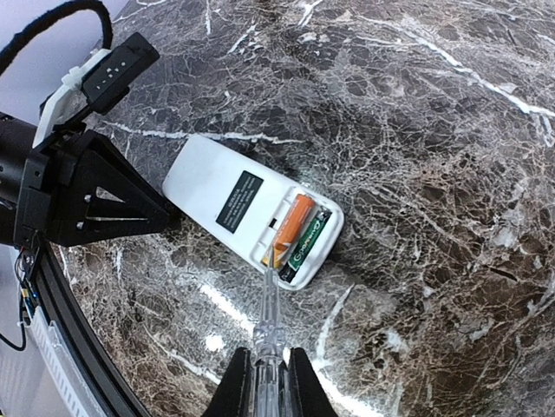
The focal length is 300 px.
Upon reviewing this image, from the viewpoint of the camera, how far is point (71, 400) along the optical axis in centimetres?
23.5

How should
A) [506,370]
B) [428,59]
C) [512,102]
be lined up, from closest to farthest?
[506,370] < [512,102] < [428,59]

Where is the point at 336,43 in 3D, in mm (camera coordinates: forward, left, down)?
(199, -52, -127)

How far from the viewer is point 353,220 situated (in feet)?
0.535

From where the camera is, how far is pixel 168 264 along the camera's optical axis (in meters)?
0.216

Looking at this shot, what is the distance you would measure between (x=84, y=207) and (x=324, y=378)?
177mm

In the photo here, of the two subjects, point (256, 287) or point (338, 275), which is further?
point (256, 287)

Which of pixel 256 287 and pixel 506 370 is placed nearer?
pixel 506 370

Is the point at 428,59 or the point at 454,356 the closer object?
the point at 454,356

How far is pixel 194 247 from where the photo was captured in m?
0.208

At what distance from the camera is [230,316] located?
18.2 centimetres

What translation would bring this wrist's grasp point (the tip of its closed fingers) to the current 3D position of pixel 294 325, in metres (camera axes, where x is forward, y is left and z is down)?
(0.068, -0.014, 0.015)

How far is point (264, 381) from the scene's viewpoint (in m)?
0.071

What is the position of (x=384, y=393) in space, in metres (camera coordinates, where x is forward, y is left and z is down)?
(0.129, -0.061, 0.098)

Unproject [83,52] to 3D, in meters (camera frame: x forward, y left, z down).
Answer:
(0.468, 0.379, -0.320)

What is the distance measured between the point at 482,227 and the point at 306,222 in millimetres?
97

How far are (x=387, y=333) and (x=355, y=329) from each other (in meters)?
0.017

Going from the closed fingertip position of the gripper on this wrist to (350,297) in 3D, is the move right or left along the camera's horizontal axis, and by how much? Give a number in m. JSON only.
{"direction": "right", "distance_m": 0.044}

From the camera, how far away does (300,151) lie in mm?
189

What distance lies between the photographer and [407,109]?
163 millimetres

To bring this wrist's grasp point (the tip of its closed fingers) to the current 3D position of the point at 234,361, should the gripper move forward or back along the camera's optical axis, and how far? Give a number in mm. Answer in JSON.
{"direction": "back", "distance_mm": 17}

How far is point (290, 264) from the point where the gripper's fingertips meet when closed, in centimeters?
6.9

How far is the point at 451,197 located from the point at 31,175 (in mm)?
229

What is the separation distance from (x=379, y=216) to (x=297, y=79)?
4.66 inches

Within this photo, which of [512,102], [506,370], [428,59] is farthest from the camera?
[428,59]

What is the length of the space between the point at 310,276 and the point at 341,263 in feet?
0.064

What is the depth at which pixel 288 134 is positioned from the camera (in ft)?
0.646
